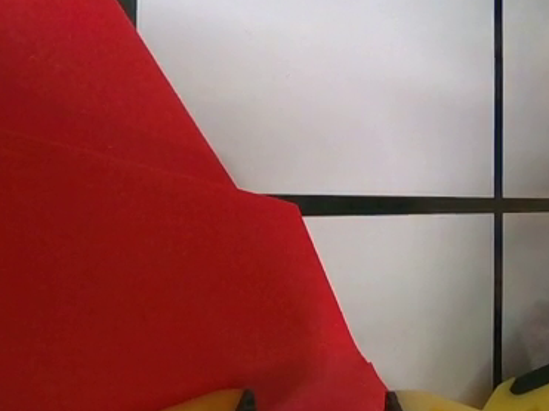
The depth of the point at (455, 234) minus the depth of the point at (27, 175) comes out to 6 cm.
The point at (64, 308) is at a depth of 8 cm.
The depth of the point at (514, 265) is 15 cm.
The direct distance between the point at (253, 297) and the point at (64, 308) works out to 3 cm.
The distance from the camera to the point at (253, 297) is 9 cm.
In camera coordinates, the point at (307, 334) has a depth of 10 cm.
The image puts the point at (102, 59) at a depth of 8 cm.
